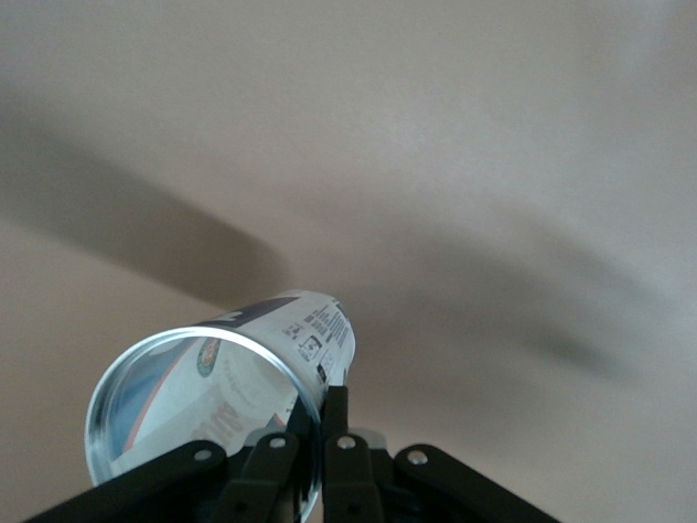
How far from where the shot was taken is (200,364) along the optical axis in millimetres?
215

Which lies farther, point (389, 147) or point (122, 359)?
point (389, 147)

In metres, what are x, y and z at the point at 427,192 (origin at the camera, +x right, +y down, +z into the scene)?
(0.075, -0.066, 0.408)

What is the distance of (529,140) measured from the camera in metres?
0.410

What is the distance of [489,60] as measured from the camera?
37.3 centimetres

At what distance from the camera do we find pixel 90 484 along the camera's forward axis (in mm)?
450

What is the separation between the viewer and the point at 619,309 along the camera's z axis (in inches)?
20.58

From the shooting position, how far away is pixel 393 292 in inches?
17.40

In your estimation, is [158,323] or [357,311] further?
[357,311]

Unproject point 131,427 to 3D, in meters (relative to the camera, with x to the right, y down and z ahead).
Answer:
(-0.086, 0.066, 0.168)

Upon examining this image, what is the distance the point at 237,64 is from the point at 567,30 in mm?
289

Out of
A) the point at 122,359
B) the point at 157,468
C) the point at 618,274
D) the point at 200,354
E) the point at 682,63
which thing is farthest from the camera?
the point at 618,274

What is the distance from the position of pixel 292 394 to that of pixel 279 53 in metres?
0.257

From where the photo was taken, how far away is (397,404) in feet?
1.647

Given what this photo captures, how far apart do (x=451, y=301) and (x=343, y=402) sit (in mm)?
335

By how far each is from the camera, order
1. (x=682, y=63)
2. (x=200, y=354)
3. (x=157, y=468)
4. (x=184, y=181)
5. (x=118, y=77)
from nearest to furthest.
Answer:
(x=157, y=468)
(x=200, y=354)
(x=118, y=77)
(x=184, y=181)
(x=682, y=63)

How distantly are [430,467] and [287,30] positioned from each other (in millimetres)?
328

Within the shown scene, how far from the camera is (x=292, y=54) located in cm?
33.8

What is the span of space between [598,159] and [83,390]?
0.561 metres

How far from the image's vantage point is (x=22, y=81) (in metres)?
0.306

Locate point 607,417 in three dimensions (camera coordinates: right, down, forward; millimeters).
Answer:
(369, 223, 601)

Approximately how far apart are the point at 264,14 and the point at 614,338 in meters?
0.541
